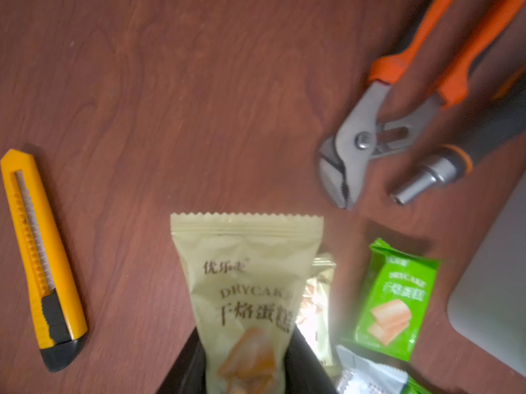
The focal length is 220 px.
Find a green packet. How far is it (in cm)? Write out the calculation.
Position in the image: (402, 274)
Edges: (376, 350), (405, 253)
Apparent size = sqrt((405 - 376)**2 + (350 - 253)**2) = 101 px
True size ~ 7.0 cm
Depth = focal length * true size / apparent size = 220 * 7.0 / 101 = 15.2 cm
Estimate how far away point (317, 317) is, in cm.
15.6
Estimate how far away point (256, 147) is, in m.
0.167
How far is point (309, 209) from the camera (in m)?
0.168
